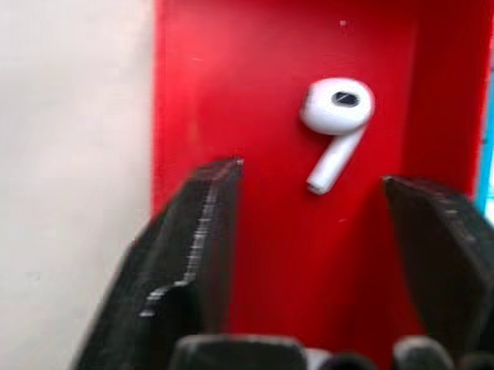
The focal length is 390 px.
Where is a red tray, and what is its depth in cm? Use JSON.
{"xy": [268, 10], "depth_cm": 10.1}
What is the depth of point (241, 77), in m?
0.102
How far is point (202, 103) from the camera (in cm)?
10.1
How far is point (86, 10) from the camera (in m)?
0.096
